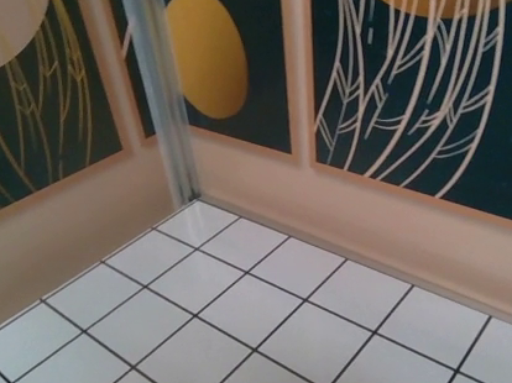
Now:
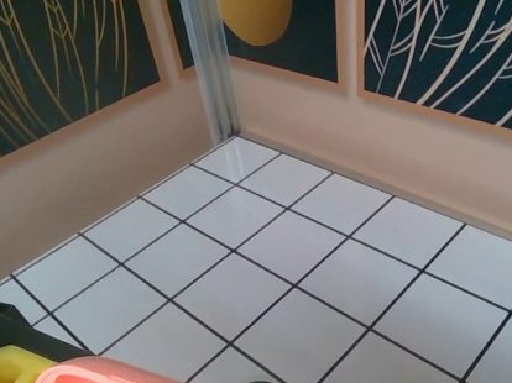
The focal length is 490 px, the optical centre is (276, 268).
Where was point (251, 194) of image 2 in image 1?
[212, 258]
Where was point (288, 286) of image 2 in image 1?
[249, 350]
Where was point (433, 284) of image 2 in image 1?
[385, 346]
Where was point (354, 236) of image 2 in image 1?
[310, 299]
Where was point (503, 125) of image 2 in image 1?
[442, 197]
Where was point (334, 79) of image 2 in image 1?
[288, 151]
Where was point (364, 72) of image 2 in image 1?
[315, 146]
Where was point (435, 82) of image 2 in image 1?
[380, 158]
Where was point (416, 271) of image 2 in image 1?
[368, 333]
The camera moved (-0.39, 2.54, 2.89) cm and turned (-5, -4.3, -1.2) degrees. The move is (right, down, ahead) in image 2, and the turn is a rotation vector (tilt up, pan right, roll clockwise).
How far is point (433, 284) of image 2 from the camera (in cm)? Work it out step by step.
In image 1: (385, 346)
Lens distortion: small
Without the rotation = (385, 346) rotated by (5, 4.3, 1.2) degrees = (422, 306)
Parallax in y = 306 - 284 = 22 px
Pixels from centre = 306 - 268 = 38 px
Depth = (focal length * move down - pixels from centre * move ahead) / parallax = (490 * 2.54 - 38 * 2.89) / 22 = (1244.6 - 109.82) / 22 = 1134.78 / 22 = 51.6 cm
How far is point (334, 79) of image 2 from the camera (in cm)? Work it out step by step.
In image 1: (288, 151)
Lens distortion: small
Without the rotation = (288, 151) rotated by (5, 4.3, 1.2) degrees = (329, 105)
Parallax in y = 105 - 79 = 26 px
Pixels from centre = 105 - 268 = -163 px
Depth = (focal length * move down - pixels from centre * move ahead) / parallax = (490 * 2.54 - (-163) * 2.89) / 26 = (1244.6 - (-471.07)) / 26 = 1715.67 / 26 = 66.0 cm
